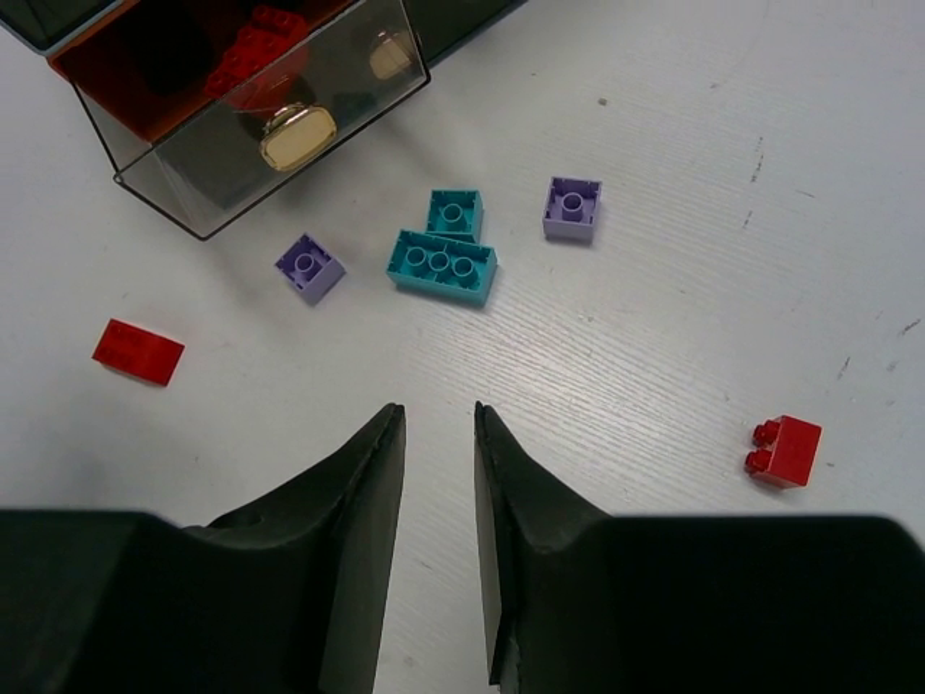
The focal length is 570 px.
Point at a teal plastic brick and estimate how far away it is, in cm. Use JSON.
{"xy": [428, 263], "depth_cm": 36.4}
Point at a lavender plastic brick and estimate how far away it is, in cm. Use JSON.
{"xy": [310, 268], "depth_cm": 37.4}
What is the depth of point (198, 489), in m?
0.371
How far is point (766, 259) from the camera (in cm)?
34.0
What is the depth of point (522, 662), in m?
0.069
